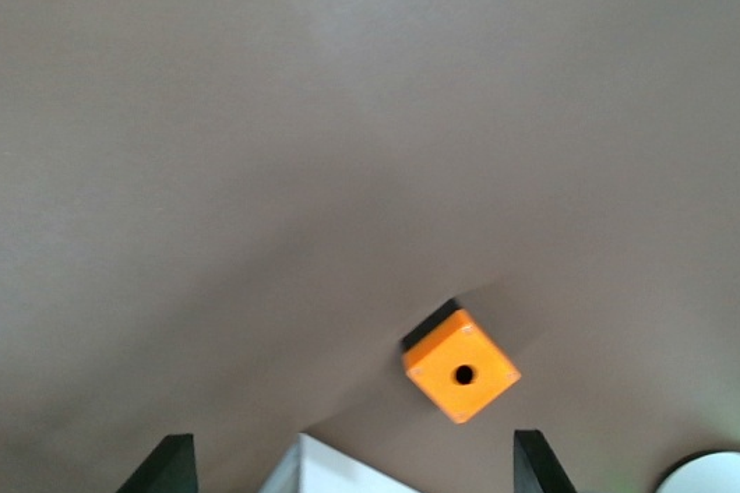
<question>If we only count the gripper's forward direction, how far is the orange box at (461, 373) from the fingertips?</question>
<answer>around 32.9 cm</answer>
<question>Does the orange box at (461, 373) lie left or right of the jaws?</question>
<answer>right</answer>
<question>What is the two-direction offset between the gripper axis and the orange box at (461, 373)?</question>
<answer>right by 8.0 cm / down by 9.8 cm</answer>
